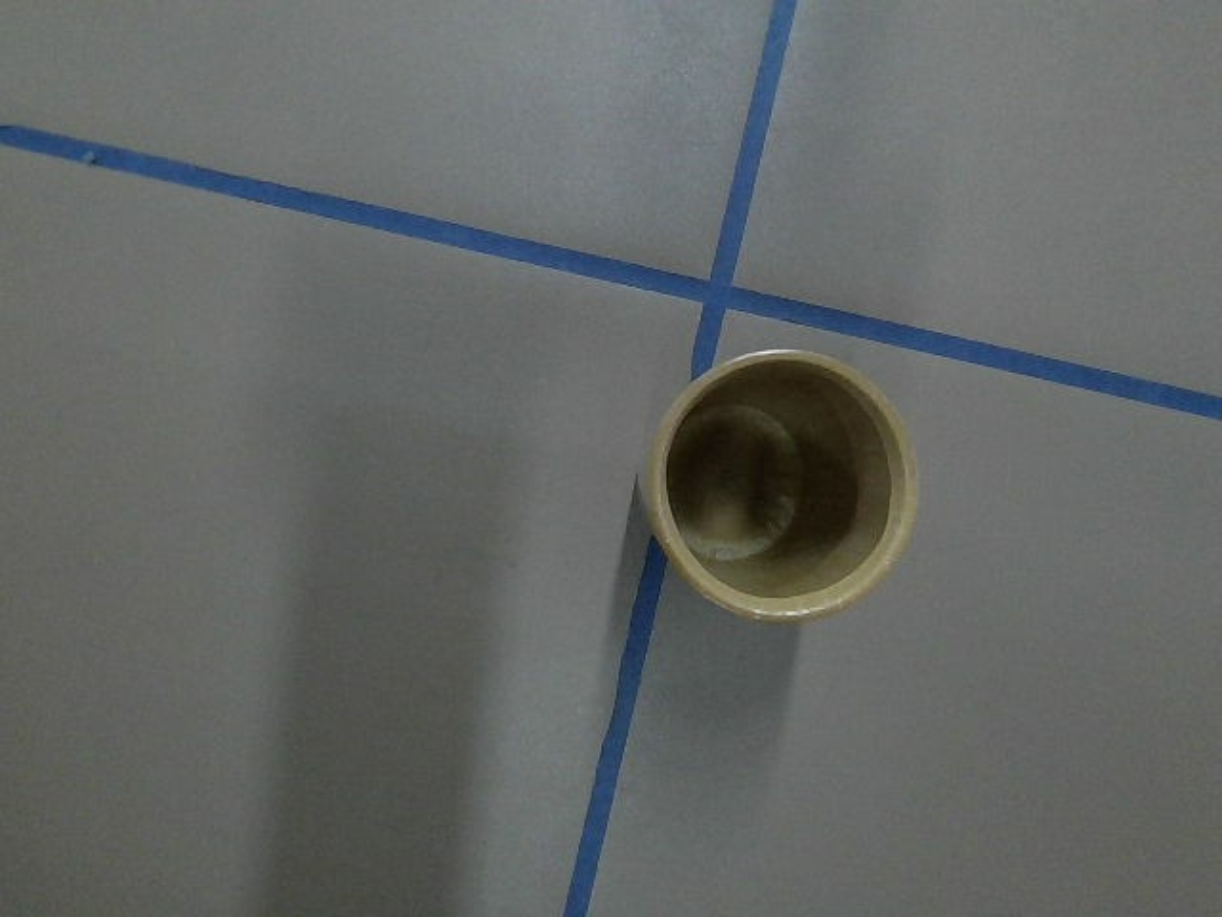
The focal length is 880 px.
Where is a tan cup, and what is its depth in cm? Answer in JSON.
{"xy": [778, 482], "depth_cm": 38.5}
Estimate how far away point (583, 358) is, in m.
0.39
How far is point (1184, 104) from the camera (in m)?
0.39
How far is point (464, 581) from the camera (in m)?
0.39
